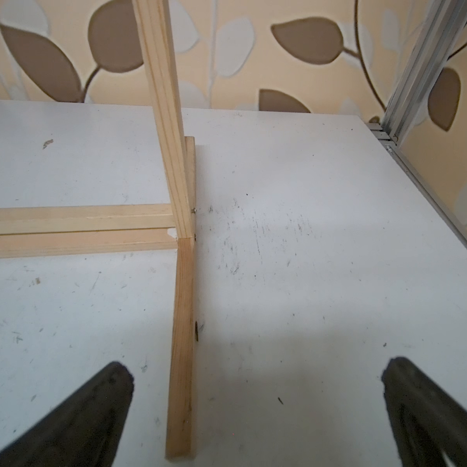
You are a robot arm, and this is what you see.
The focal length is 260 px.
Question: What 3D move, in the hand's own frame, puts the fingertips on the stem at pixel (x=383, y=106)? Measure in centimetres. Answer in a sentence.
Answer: The fingertips need to go 20.4 cm right, 6.5 cm up and 39.4 cm forward.

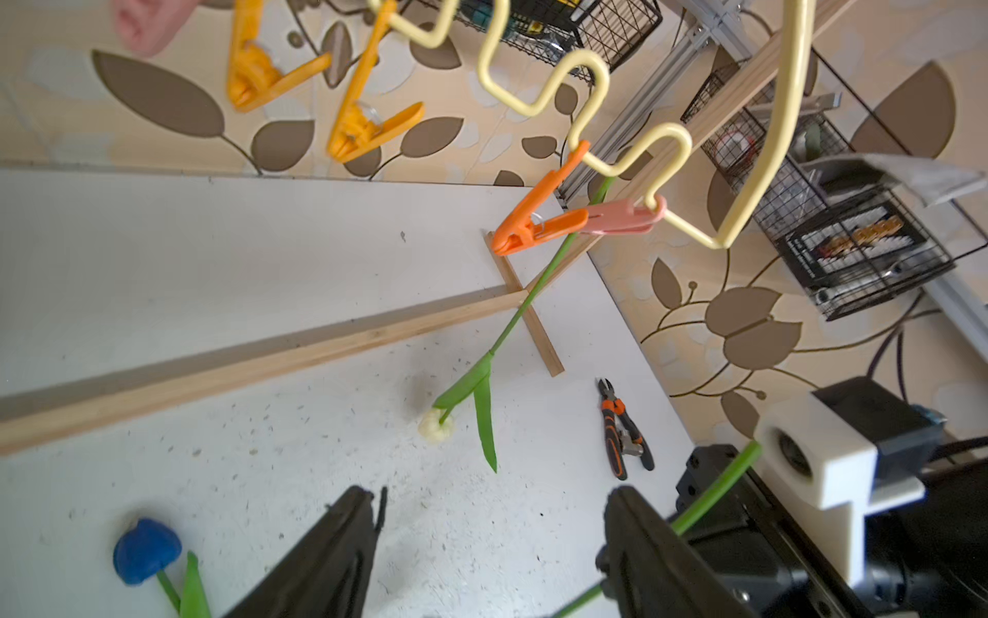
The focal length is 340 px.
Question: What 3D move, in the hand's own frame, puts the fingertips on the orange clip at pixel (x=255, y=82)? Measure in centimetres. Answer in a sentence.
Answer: The fingertips need to go 11.1 cm left, 10.3 cm up and 12.6 cm forward.

